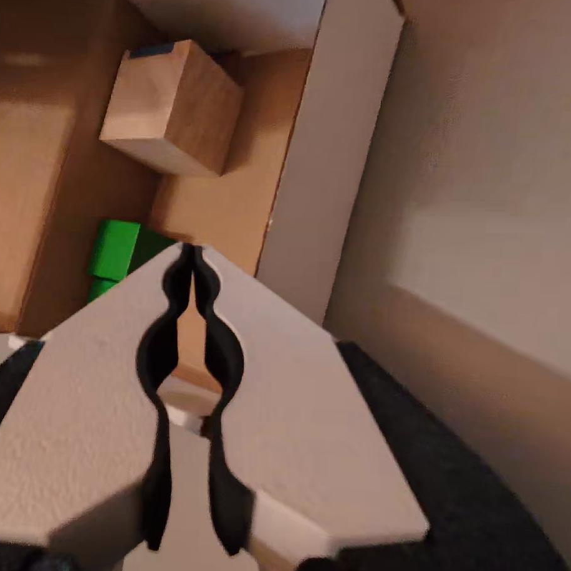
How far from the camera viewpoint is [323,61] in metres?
0.153

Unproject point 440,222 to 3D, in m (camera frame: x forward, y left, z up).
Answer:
(0.170, -0.046, 0.019)

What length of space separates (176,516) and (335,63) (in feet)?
0.557

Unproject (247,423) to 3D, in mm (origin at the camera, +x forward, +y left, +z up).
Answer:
(79, 7, -22)

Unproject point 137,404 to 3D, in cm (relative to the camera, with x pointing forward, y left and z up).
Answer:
(7.9, 2.5, -2.0)

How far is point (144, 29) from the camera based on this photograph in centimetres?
21.5

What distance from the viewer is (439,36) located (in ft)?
0.608

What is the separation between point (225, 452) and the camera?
0.074 metres

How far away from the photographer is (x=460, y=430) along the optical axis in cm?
15.3

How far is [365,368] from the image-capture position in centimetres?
9.5

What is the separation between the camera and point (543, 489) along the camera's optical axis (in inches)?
5.58

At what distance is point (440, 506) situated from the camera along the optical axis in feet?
0.236

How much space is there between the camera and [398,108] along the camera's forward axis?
18.6cm
